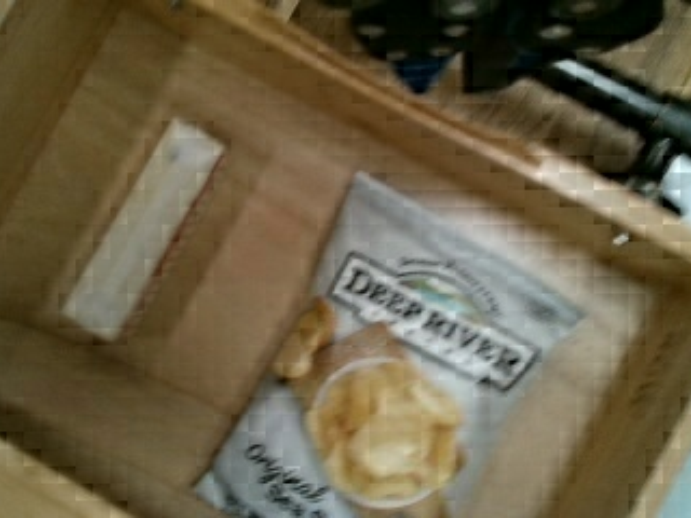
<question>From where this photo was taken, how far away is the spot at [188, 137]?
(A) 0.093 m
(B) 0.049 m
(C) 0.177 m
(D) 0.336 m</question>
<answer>D</answer>
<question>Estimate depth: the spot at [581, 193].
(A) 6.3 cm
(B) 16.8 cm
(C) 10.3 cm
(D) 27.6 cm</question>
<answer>D</answer>
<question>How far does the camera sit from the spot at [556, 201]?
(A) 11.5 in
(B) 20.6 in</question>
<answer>A</answer>
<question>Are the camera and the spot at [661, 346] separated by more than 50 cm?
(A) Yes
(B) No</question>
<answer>B</answer>
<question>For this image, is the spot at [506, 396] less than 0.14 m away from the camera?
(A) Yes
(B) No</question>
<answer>B</answer>
